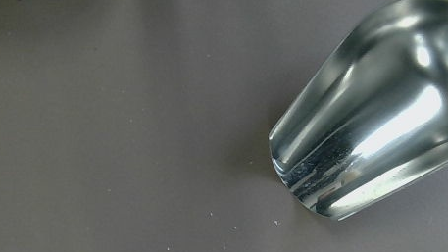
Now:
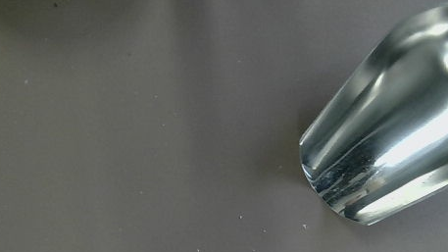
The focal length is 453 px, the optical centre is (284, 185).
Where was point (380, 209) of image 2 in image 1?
[351, 203]
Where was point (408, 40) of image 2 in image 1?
[377, 32]
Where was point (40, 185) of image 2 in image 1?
[4, 184]
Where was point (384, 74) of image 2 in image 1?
[354, 66]
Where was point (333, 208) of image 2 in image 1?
[304, 203]
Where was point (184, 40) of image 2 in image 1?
[152, 34]
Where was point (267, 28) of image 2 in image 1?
[236, 22]
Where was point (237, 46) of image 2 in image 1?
[206, 40]
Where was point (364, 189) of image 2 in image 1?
[338, 181]
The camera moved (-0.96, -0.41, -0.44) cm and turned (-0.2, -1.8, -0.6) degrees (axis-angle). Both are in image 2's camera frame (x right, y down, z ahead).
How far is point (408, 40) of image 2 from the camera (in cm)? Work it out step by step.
Match in image 1: (377, 32)
Lens distortion: small
Without the rotation = (377, 32) rotated by (0.2, 1.8, 0.6) degrees = (394, 30)
Disparity in x = 394 - 408 = -14 px
Pixels from centre = 394 - 284 = 110 px
Depth = (focal length * move right - pixels from centre * move ahead) / disparity = (453 * (-0.96) - 110 * (-0.44)) / (-14) = (-434.88 - (-48.4)) / (-14) = -386.48 / (-14) = 27.6 cm
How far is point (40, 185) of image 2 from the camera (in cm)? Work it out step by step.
Match in image 1: (4, 184)
Lens distortion: small
Without the rotation = (4, 184) rotated by (0.2, 1.8, 0.6) degrees = (23, 180)
Disparity in x = 23 - 40 = -17 px
Pixels from centre = 23 - 284 = -261 px
Depth = (focal length * move right - pixels from centre * move ahead) / disparity = (453 * (-0.96) - (-261) * (-0.44)) / (-17) = (-434.88 - 114.84) / (-17) = -549.72 / (-17) = 32.3 cm
